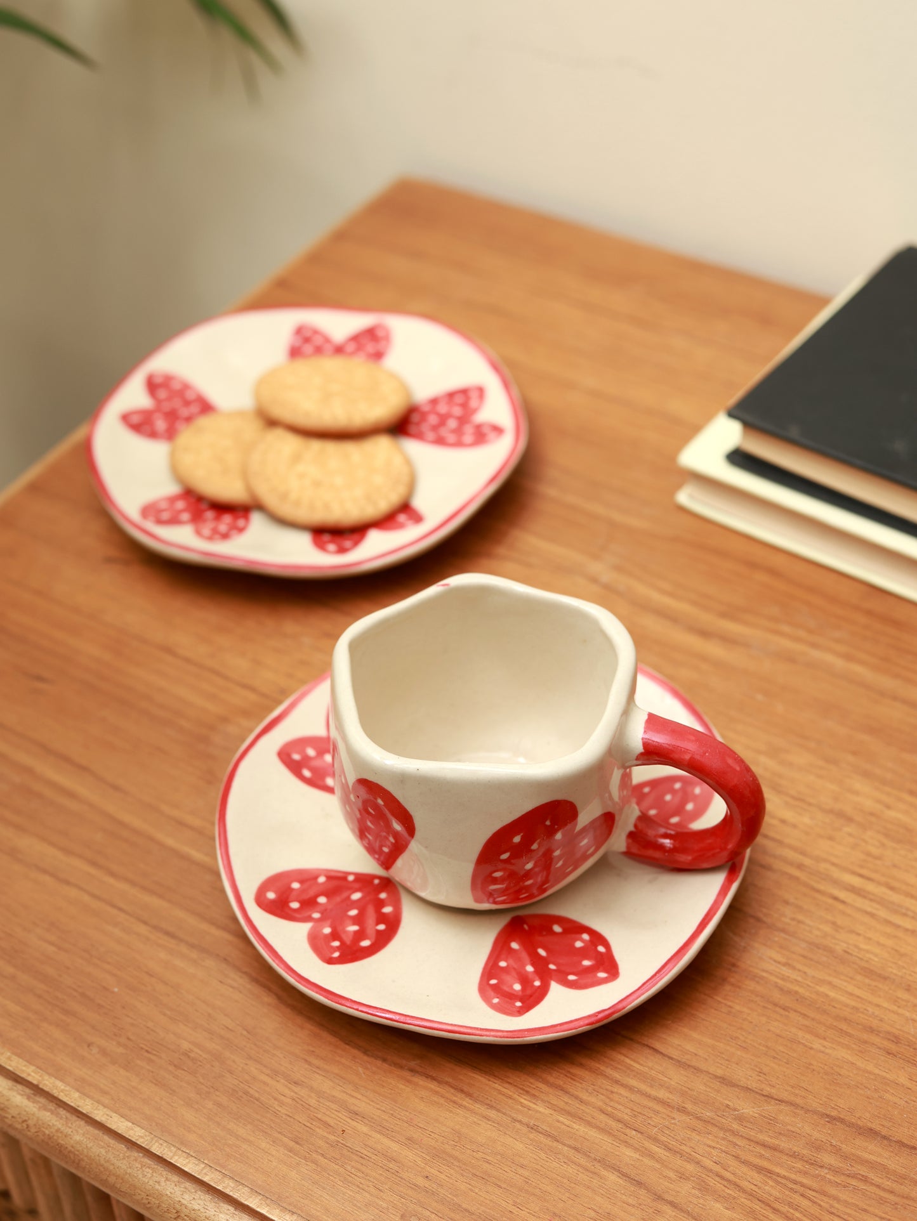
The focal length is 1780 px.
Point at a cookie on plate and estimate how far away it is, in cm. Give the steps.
Position in the image: (329, 479)
Opposite edges: (245, 474), (413, 483)
Size in pixels = √((413 − 245)² + (483 − 474)²) = 168 px
Actual size ≈ 6.1 cm
Distance = focal length × actual size ÷ size in pixels = 1780 × 6.1 ÷ 168 = 64.6 cm
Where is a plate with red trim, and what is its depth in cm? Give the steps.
Position in the image: (455, 945)
Opposite edges: (221, 864), (705, 938)
Size in pixels = √((705 − 221)² + (938 − 864)²) = 490 px
Actual size ≈ 14.1 cm
Distance = focal length × actual size ÷ size in pixels = 1780 × 14.1 ÷ 490 = 51.2 cm
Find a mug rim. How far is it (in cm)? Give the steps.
Position in the image: (466, 768)
Opposite edges: (331, 695), (634, 685)
Size in pixels = √((634 − 331)² + (695 − 685)²) = 303 px
Actual size ≈ 8.1 cm
Distance = focal length × actual size ÷ size in pixels = 1780 × 8.1 ÷ 303 = 47.6 cm
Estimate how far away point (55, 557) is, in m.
0.659
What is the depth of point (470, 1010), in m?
0.493
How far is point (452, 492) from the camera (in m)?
0.658
